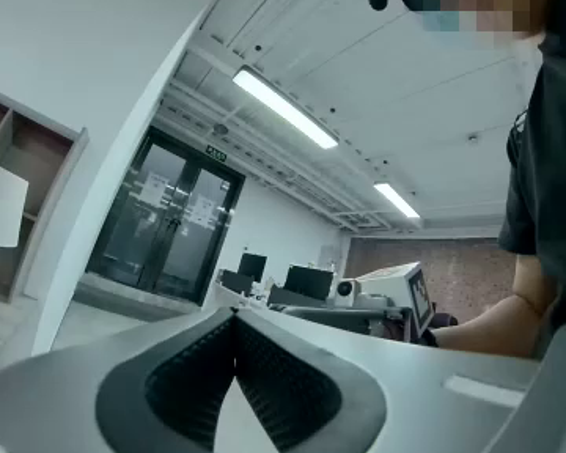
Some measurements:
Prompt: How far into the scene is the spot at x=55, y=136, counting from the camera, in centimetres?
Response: 50.4 centimetres

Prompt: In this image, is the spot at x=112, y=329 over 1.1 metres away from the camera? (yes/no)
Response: yes

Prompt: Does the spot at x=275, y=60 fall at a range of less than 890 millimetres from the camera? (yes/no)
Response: no

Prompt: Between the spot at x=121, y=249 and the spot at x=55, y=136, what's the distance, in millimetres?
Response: 2879 millimetres

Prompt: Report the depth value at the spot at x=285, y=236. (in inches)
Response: 175.4 inches

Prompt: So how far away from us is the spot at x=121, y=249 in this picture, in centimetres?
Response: 286.1 centimetres

